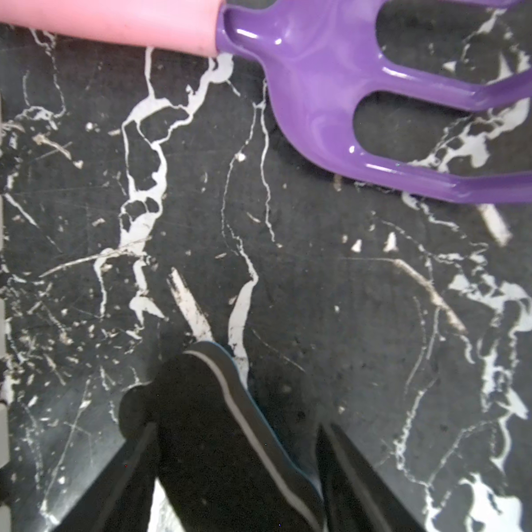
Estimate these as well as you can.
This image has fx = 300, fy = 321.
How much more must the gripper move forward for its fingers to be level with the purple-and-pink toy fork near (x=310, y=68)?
0.057 m
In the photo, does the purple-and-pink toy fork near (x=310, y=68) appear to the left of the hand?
no
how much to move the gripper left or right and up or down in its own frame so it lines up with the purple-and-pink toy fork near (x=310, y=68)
right by 0.023 m; up by 0.100 m
